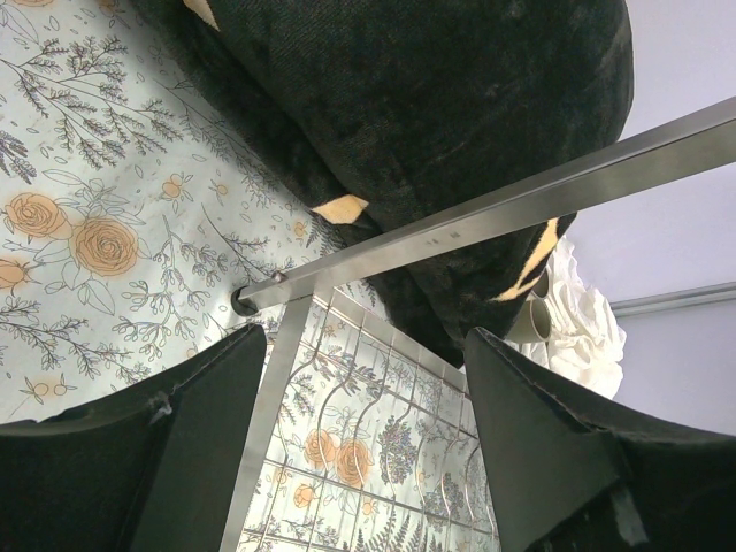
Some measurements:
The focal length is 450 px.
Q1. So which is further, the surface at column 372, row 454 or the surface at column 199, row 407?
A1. The surface at column 372, row 454, I'd say.

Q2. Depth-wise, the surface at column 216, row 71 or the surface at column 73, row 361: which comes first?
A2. The surface at column 73, row 361 sits closer.

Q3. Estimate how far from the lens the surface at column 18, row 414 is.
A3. Roughly 23.5 centimeters.

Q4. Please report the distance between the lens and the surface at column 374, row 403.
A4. 42.3 centimeters, roughly.

